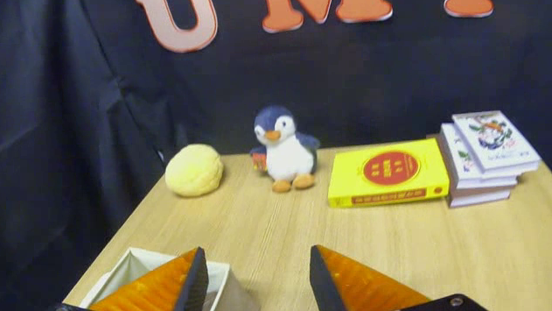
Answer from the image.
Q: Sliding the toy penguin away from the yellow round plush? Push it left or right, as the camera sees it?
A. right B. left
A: A
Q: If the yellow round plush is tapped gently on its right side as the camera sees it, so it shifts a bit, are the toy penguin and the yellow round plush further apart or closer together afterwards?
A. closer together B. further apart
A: B
